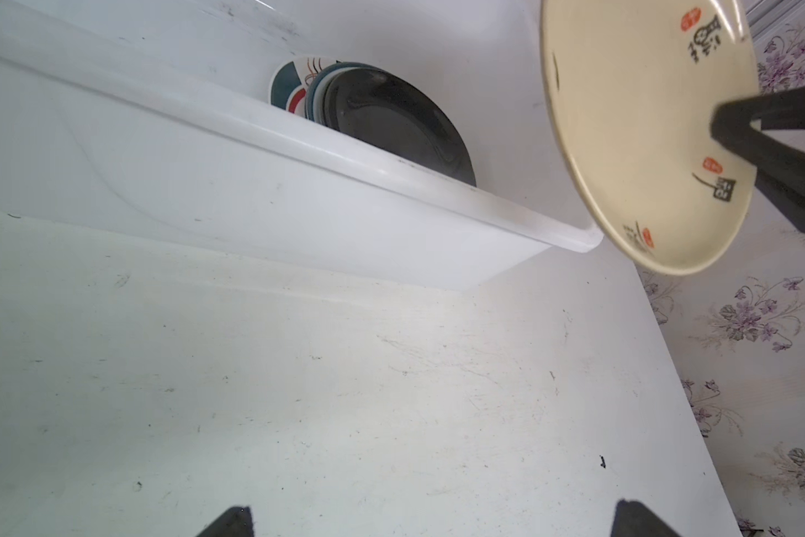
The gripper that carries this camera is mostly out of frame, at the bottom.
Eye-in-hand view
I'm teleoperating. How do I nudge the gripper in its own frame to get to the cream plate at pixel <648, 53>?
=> 4.1 inches right, then 4.4 inches up, then 6.1 inches forward.
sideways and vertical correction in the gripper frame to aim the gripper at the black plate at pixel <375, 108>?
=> 2.3 inches left, then 3.6 inches up.
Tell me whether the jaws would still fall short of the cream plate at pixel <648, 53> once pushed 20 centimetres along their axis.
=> No.
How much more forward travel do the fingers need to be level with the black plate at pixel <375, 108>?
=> 13.0 inches.
